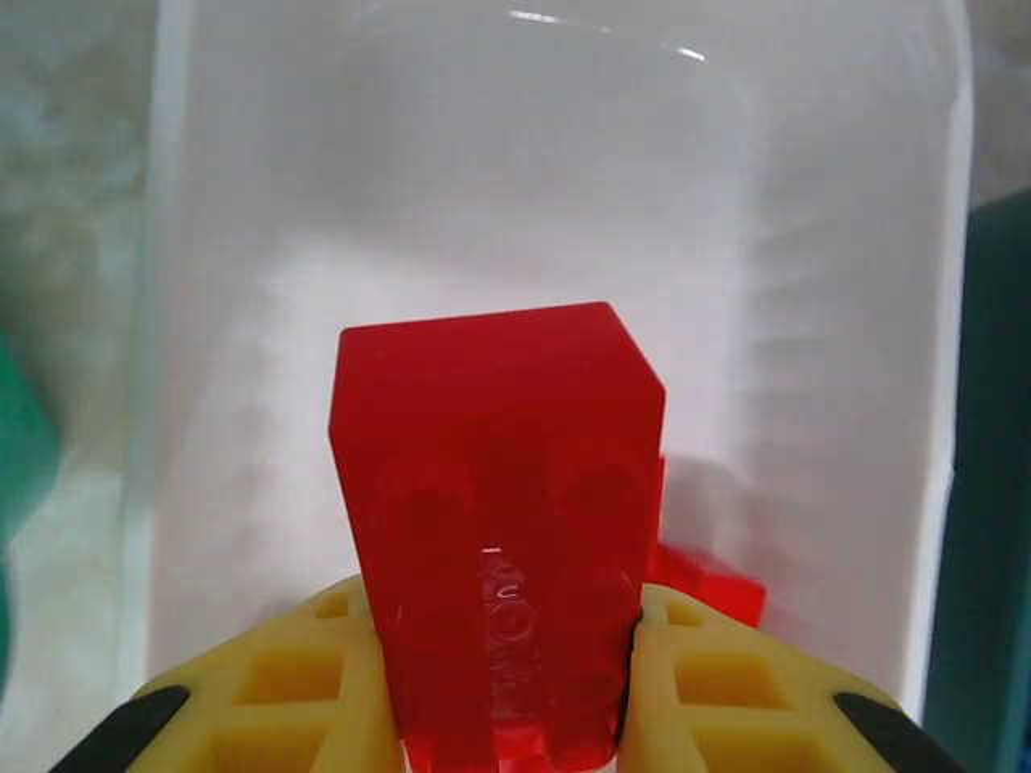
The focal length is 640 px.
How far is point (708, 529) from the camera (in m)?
0.196
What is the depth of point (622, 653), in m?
0.074
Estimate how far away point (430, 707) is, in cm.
6.0
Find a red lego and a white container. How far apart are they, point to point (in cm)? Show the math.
Red lego: pixel (495, 435), depth ≈ 5.8 cm
White container: pixel (738, 169), depth ≈ 18.9 cm
Difference across the image ≈ 10.0 cm
Depth difference = 18.9 - 5.8 = 13.1 cm
Distance = √(difference across the image² + depth difference²) = √(10.0² + 13.1²) = 16.5 cm
